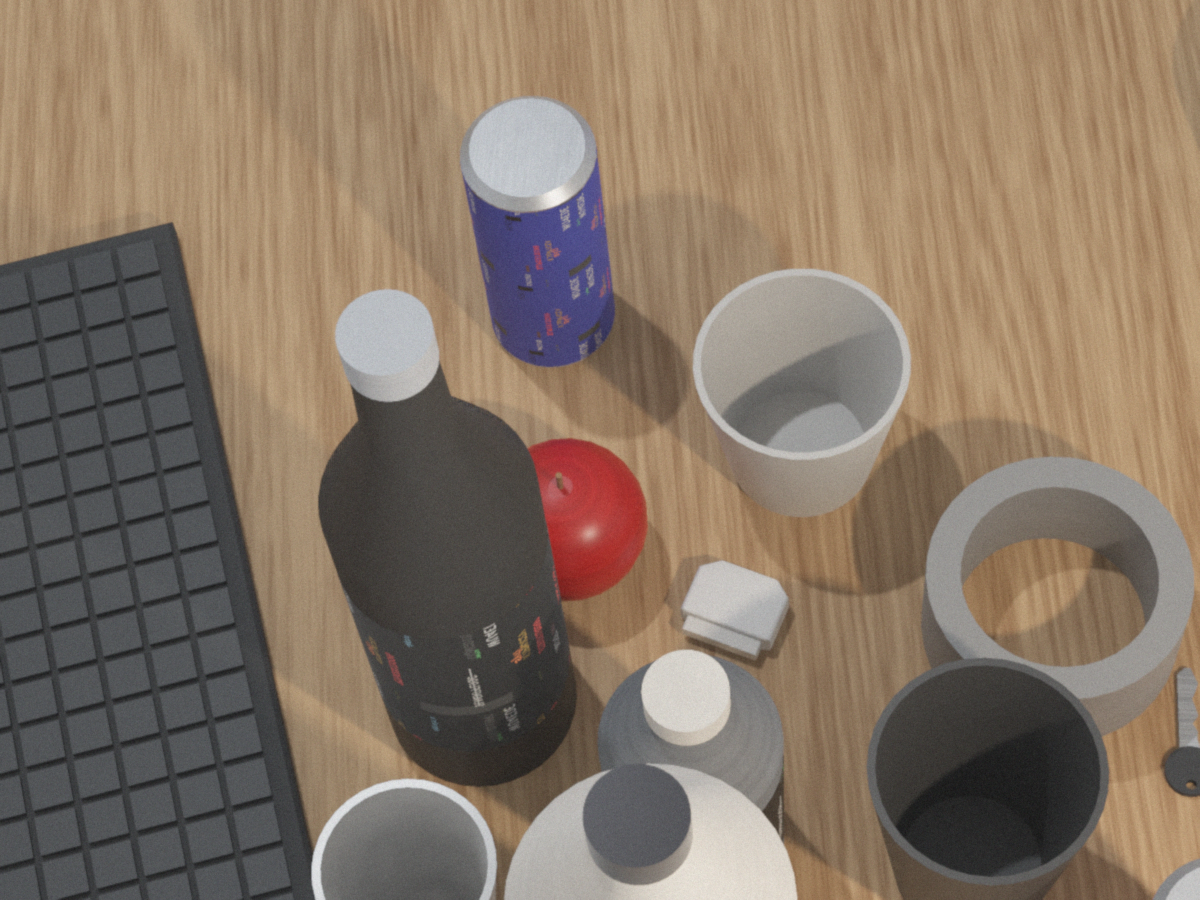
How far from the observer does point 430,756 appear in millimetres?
1085

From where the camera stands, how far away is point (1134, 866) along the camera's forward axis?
1.072 meters

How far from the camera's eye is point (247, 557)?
1149 mm

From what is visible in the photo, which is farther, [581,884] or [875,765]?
[875,765]

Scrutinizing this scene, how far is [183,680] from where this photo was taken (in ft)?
3.653

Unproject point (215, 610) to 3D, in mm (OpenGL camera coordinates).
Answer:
(-155, -65, -1126)

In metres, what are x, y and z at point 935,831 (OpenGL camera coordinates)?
(0.130, -0.147, -1.079)

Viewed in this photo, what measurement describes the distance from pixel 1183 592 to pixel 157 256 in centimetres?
45.8

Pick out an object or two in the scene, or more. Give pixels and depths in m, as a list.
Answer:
- bottle (444,558): 0.927 m
- cup (801,386): 1.166 m

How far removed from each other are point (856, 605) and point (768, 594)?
3.7cm

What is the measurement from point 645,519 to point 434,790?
16.2cm

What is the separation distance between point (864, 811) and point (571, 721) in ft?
0.398

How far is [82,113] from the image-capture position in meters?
1.259

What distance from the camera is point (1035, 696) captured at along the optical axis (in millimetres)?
1006

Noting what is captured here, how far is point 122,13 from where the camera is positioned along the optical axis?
128.3 cm

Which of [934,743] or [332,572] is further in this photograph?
[332,572]

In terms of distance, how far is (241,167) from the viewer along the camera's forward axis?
1241mm

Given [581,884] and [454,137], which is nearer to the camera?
[581,884]
